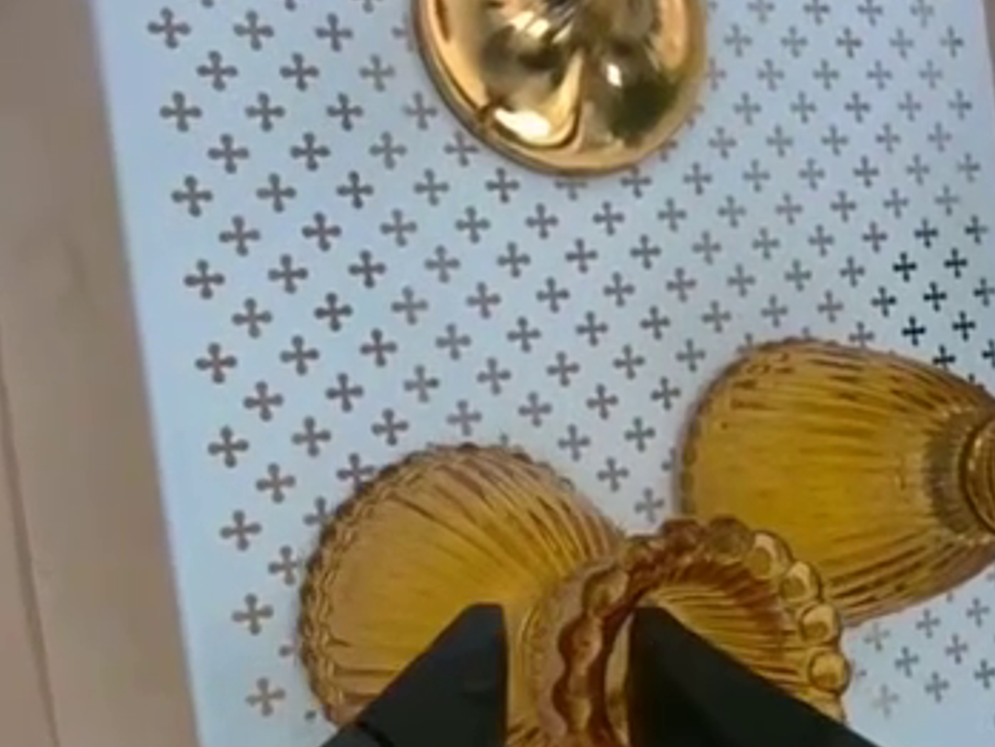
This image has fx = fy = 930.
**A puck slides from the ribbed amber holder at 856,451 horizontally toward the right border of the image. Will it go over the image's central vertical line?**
No.

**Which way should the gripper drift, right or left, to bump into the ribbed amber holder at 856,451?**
Right.

